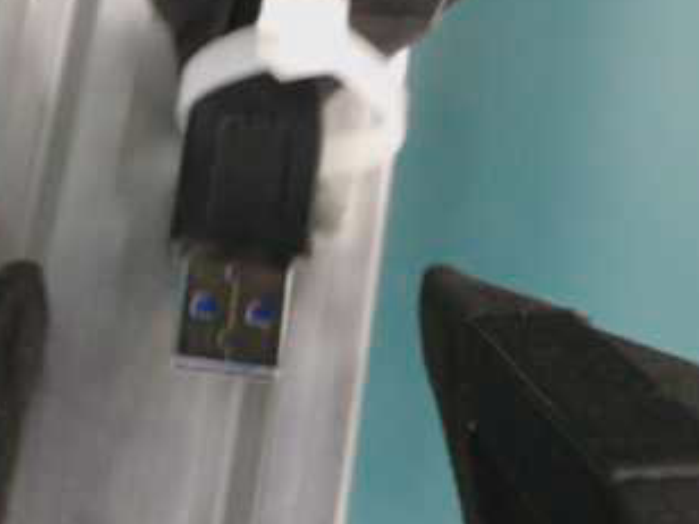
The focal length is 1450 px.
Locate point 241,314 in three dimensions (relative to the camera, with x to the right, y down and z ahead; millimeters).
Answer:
(-12, 6, 166)

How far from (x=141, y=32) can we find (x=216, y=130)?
3.7cm

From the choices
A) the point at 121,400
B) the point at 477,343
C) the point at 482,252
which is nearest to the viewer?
the point at 477,343

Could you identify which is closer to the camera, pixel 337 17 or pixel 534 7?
pixel 337 17

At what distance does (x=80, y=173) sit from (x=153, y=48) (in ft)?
0.066

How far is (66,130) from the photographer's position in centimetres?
19.1

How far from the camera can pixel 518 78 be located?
0.221 m

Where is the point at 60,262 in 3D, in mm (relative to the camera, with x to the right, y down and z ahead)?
(-38, 0, 188)

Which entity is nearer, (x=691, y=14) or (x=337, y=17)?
(x=337, y=17)

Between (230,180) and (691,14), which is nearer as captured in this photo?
(230,180)

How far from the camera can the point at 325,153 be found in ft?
0.576

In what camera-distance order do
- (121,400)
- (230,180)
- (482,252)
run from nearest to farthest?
(230,180), (121,400), (482,252)

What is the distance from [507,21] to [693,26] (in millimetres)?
30

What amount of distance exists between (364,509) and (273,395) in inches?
0.92

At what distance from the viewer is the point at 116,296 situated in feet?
0.617

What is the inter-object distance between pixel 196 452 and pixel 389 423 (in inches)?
1.23

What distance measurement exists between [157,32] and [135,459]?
2.28 inches

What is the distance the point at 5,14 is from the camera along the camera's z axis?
19.1cm

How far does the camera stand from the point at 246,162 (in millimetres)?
165

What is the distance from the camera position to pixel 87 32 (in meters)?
0.195

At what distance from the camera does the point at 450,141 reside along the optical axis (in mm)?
217

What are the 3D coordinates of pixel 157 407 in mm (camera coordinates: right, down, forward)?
(-25, 19, 186)

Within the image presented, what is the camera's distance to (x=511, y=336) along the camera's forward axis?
0.406 ft
